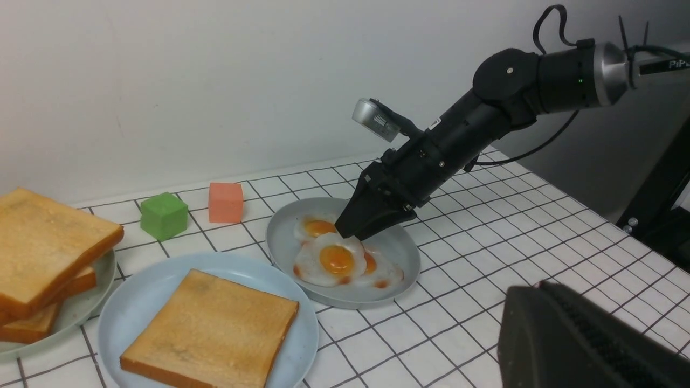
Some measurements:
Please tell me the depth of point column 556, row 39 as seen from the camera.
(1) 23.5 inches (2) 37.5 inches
2
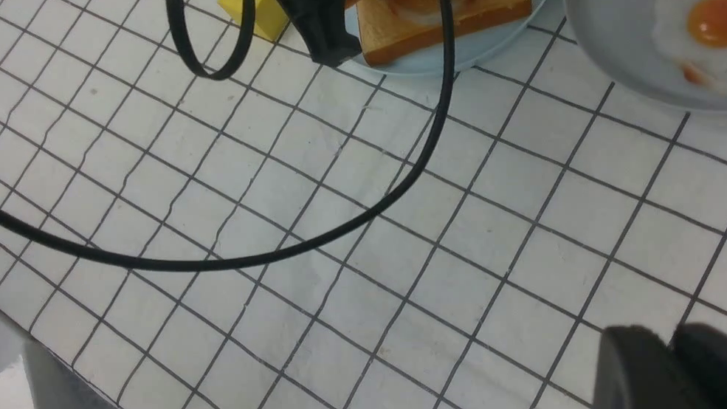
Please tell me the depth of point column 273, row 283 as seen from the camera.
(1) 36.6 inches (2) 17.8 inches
2
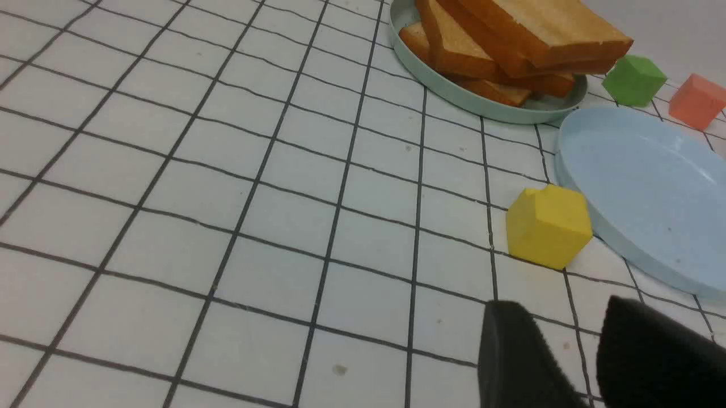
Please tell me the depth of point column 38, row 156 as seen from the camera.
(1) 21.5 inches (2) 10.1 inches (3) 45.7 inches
2
